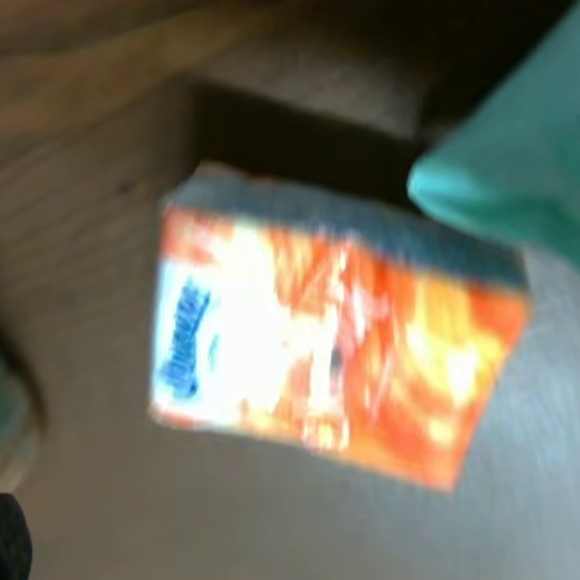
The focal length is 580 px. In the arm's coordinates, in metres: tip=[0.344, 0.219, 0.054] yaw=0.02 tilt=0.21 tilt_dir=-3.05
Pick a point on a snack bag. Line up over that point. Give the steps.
Snack bag: pixel (341, 312)
Spot straight below the gripper: (331, 430)
Offset right in the image ≈ 0.001 m
Offset up in the image ≈ 0.027 m
Image right, in the arm's axes = (cos(yaw), sin(yaw)) = (cos(0.02), sin(0.02)) = (1.000, 0.020)
Image up, in the arm's axes = (-sin(yaw), cos(yaw)) = (-0.020, 1.000)
Move = offset right * image right + offset up * image up = 0.001 * (1.000, 0.020) + 0.027 * (-0.020, 1.000) = (0.000, 0.027) m
Goal = tip + move = (0.344, 0.219) + (0.000, 0.027) = (0.344, 0.246) m
Length of the move = sqrt(0.000^2 + 0.027^2) = 0.027 m
Lined up to begin with (within 0.02 m)? 0.027 >= 0.02, so no
